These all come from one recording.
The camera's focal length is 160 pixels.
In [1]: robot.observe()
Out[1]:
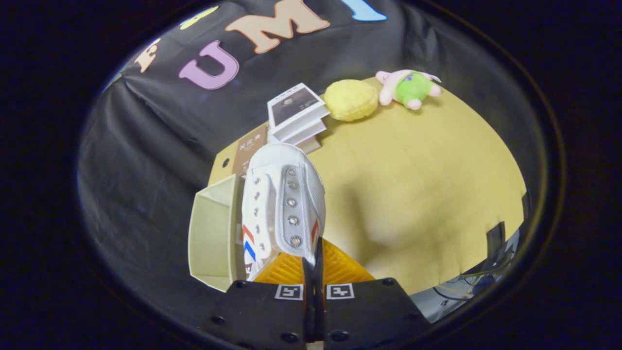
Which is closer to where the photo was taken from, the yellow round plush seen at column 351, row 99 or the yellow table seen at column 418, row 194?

the yellow table

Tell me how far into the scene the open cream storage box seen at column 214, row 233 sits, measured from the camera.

36.5 cm

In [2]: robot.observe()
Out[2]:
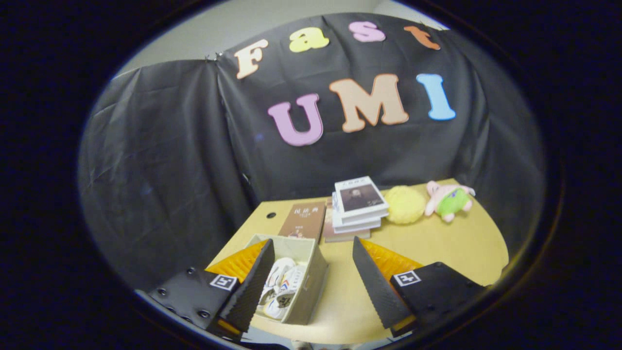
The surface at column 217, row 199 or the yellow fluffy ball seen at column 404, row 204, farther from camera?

the surface at column 217, row 199

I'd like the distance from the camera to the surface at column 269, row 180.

105.1 cm

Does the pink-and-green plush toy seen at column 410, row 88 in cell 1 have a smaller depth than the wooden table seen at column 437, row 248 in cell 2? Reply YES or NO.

YES

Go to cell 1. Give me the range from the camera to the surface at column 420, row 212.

26.4 cm

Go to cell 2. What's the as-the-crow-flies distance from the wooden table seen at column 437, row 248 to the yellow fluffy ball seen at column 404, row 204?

22.2 cm

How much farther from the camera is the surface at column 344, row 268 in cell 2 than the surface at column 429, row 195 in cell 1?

15.1 cm

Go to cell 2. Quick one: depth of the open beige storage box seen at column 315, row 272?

31.9 cm

